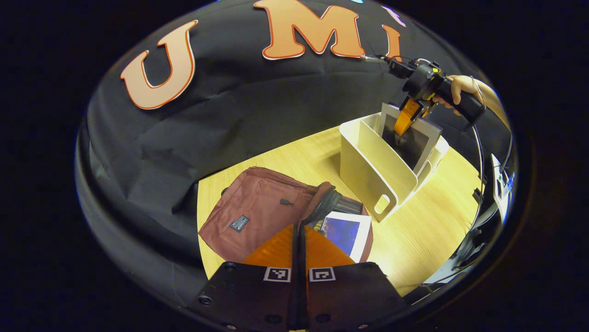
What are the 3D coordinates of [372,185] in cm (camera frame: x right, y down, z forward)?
(19.5, 4.6, 31.8)

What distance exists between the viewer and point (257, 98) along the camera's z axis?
39.2 cm

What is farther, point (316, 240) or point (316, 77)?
point (316, 77)

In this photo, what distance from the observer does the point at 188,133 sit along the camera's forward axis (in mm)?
372

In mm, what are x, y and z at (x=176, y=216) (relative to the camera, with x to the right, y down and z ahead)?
(-455, 214, 410)

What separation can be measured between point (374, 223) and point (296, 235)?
0.336m

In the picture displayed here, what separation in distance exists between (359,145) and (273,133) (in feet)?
1.030

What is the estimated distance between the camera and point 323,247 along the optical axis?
0.097 meters

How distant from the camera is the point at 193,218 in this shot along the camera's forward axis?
46.8 centimetres

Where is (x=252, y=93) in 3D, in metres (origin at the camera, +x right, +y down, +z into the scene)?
(-0.119, -0.250, 0.372)

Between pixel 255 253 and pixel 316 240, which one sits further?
pixel 316 240

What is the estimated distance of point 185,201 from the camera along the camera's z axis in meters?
0.470

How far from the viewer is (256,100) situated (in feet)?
1.297

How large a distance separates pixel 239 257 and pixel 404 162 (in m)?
0.461

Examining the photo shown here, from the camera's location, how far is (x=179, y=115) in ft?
1.009

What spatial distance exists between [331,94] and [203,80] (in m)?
0.440

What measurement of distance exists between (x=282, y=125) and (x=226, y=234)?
1.459 feet

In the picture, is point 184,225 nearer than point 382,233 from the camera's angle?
No

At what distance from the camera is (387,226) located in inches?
12.89

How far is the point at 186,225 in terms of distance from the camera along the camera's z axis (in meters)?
0.436

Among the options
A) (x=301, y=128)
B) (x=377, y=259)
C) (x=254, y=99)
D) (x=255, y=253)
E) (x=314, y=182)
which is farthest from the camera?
(x=301, y=128)

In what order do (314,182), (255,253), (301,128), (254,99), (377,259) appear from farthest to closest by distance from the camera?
(301,128) → (314,182) → (254,99) → (377,259) → (255,253)

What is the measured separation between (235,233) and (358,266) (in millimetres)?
317
